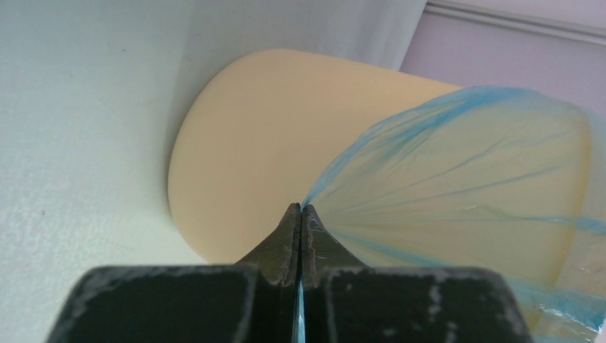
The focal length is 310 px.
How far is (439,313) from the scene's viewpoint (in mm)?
30

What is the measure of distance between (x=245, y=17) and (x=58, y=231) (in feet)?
0.626

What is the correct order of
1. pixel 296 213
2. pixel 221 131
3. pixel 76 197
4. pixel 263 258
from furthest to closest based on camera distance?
pixel 221 131 > pixel 76 197 > pixel 296 213 > pixel 263 258

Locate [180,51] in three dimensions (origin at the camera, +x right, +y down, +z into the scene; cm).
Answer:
(-8.0, -7.8, 19.6)

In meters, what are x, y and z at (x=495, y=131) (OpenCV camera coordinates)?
(0.101, -0.022, 0.161)

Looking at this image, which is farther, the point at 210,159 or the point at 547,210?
the point at 210,159

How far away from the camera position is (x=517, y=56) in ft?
2.513

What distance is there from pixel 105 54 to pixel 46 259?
0.119 metres

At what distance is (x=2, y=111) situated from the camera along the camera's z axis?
0.428 feet

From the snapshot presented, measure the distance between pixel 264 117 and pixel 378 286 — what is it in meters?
0.182

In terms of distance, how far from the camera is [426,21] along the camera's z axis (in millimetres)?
843

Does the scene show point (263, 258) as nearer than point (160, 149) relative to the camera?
Yes

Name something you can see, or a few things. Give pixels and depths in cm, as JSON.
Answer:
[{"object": "thin translucent light-blue plastic bag", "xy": [464, 164], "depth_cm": 15.9}, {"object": "pale yellow-tan round plastic bucket", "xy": [243, 143], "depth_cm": 20.2}]

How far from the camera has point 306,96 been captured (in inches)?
7.97

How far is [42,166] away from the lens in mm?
152

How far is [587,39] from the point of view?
0.709 m

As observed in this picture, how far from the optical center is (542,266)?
0.448 feet

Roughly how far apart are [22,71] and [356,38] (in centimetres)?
41.5
